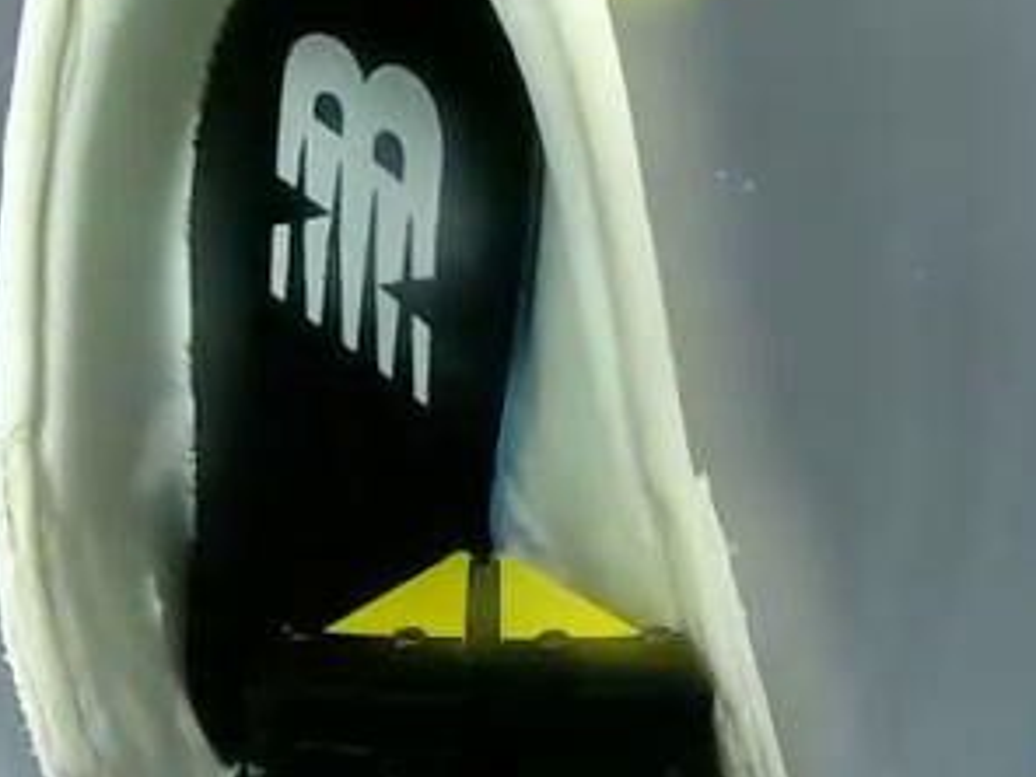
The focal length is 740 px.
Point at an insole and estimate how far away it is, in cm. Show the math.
Pixel: (365, 176)
Endpoints: (192, 330), (514, 348)
Size in pixels = sqrt((514 - 192)**2 + (348 - 330)**2) = 323 px
True size ~ 5.3 cm
Distance from the camera = focal length * true size / size in pixels = 740 * 5.3 / 323 = 12.1 cm
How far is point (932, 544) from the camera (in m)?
0.175
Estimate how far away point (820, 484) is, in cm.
17.0
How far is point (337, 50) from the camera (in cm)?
11.2
